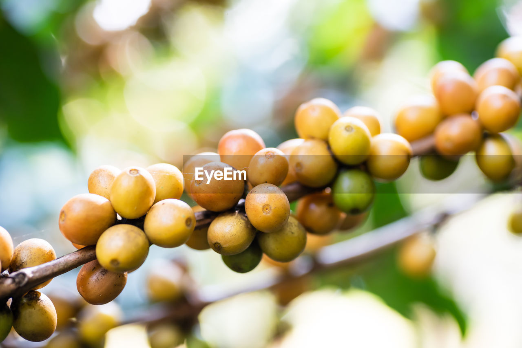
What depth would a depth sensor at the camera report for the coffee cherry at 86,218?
About 11.7 centimetres.
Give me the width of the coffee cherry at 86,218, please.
About 1.2 centimetres.
